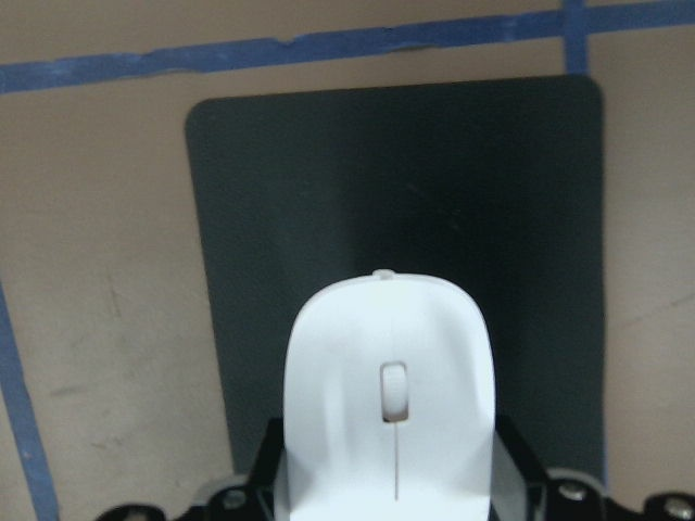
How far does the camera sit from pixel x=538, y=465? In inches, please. 4.8 inches
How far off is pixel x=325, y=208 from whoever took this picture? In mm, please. 194 millimeters
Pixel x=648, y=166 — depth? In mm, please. 204 millimeters
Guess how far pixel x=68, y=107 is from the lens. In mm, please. 181 millimeters
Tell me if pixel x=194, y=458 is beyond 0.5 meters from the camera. no
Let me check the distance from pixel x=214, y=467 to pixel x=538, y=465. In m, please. 0.140 meters
